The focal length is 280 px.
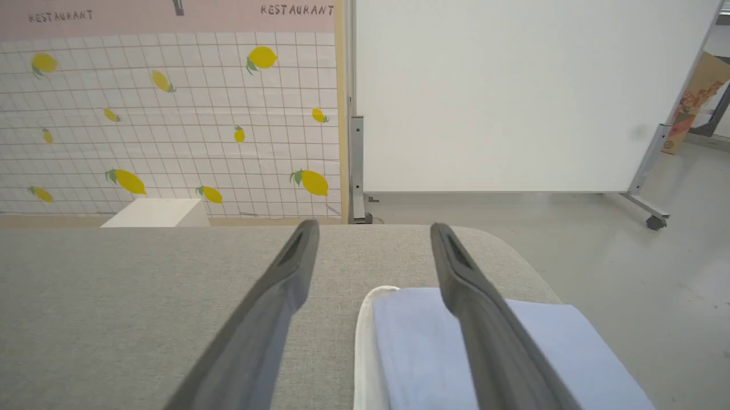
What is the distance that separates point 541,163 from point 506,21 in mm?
479

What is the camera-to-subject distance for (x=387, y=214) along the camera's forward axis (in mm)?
1015

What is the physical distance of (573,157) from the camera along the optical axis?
0.967m

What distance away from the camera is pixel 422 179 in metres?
1.005

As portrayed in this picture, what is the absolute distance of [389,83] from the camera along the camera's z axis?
840 mm

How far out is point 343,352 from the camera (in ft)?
0.777

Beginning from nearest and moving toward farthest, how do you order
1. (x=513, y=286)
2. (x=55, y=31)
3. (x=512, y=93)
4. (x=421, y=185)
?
(x=513, y=286), (x=55, y=31), (x=512, y=93), (x=421, y=185)

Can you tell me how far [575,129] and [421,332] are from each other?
1019mm

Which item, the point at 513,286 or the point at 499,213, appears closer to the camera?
the point at 513,286

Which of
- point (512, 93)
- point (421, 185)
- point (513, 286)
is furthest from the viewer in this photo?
point (421, 185)

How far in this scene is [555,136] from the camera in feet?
3.043

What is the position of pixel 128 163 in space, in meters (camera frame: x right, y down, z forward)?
(-0.674, -0.118, 0.781)

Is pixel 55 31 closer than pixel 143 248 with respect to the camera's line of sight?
No

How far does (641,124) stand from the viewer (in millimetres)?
904

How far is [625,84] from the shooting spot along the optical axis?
0.841 m

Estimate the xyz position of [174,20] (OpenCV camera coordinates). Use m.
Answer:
(-0.426, -0.414, 0.606)

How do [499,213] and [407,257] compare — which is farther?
[499,213]

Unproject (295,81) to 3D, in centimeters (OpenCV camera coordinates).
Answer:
(-16.7, -29.9, 67.5)

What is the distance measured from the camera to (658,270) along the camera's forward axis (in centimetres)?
77.6

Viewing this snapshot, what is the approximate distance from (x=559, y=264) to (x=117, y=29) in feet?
4.218

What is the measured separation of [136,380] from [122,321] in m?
0.066

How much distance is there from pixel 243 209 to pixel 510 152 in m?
0.898

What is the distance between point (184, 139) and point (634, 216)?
1.540m
